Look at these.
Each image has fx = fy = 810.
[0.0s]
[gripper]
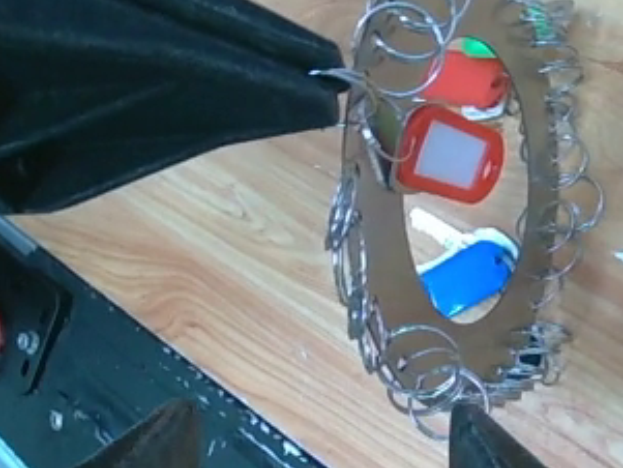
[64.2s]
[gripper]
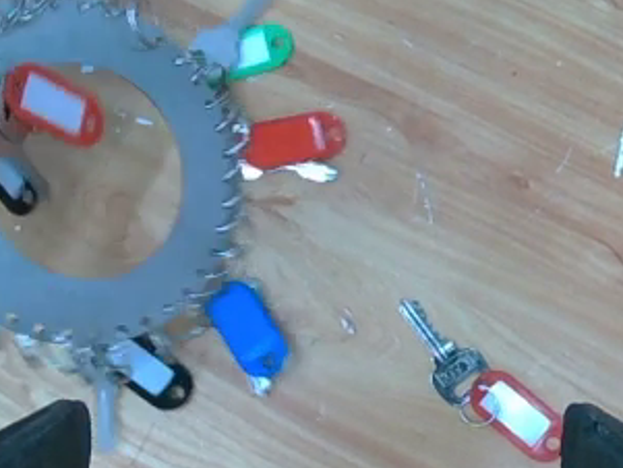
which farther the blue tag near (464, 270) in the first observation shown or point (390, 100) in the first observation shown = blue tag near (464, 270) in the first observation shown
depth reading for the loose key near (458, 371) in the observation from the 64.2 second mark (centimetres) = 34.7
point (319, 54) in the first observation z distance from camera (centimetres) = 17.7
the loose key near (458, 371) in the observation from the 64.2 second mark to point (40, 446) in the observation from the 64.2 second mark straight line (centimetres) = 24.6
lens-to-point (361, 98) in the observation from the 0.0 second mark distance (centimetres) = 19.1
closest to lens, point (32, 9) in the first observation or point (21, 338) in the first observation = point (32, 9) in the first observation
